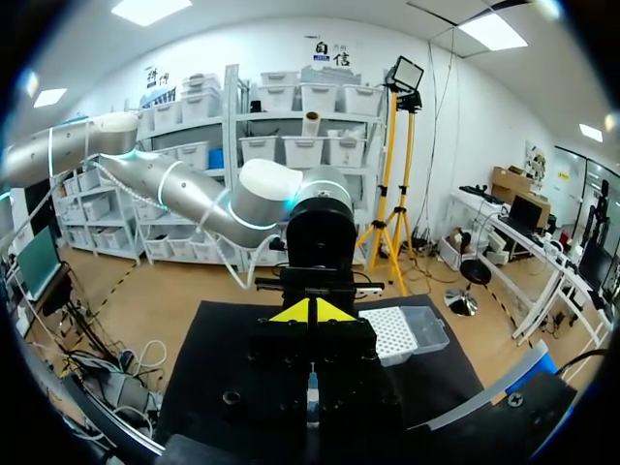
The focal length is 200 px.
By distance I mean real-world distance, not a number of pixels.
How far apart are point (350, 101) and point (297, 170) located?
0.657 metres

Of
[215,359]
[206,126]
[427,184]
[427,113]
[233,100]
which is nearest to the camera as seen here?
[215,359]

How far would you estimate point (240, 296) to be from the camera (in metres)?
1.524

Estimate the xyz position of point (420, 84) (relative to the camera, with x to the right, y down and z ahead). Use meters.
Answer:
(1.179, -1.570, 1.625)

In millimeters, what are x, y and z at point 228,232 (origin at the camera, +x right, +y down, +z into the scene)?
(-157, 11, 350)

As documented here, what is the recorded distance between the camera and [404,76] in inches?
39.86

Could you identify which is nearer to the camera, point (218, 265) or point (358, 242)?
point (358, 242)

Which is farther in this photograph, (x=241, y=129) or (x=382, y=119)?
(x=241, y=129)

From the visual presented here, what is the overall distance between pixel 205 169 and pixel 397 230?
1.741 m

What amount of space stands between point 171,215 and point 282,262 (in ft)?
3.881

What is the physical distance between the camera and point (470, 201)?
5.273 feet

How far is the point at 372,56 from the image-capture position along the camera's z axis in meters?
1.504

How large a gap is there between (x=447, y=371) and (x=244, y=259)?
1730 millimetres

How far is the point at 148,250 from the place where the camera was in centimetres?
169.3

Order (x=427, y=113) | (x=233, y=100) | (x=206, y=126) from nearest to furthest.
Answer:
(x=233, y=100)
(x=206, y=126)
(x=427, y=113)

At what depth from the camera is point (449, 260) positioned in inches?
74.07

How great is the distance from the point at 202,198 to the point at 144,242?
6.877ft

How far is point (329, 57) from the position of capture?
151.0 centimetres

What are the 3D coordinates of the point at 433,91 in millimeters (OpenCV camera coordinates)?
(1358, -1540, 1652)

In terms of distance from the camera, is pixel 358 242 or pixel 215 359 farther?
pixel 358 242

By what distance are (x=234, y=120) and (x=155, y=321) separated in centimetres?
168.4

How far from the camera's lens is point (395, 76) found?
0.994 metres

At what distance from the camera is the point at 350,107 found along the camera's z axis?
131.1 centimetres
